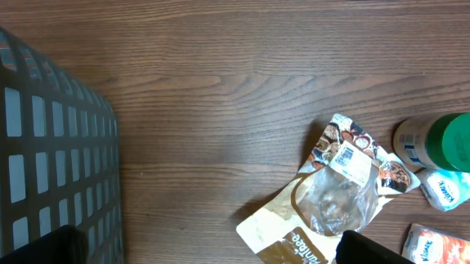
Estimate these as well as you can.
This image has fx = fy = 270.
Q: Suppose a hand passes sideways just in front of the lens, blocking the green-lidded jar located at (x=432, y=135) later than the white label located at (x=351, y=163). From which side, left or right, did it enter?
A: left
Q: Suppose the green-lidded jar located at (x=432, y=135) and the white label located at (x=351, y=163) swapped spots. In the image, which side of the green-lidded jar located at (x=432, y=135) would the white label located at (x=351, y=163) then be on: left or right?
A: right
